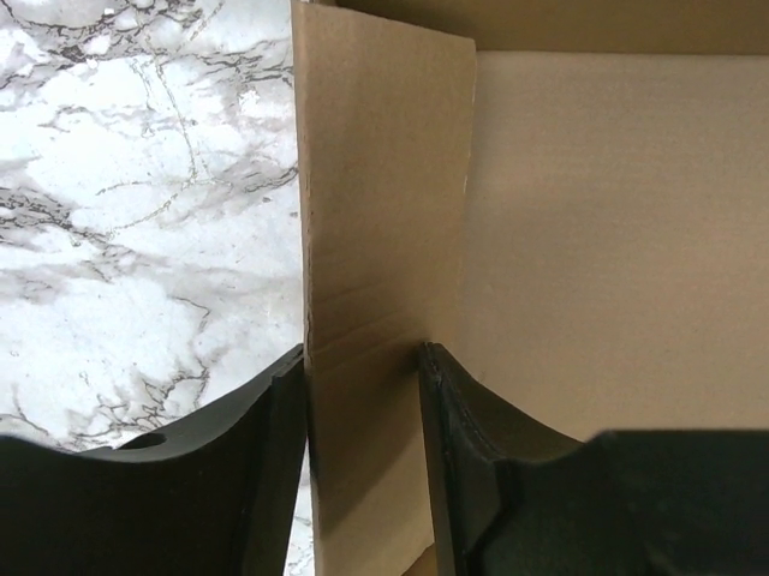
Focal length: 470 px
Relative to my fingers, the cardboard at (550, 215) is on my right.
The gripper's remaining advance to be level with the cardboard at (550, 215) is 0.035 metres.
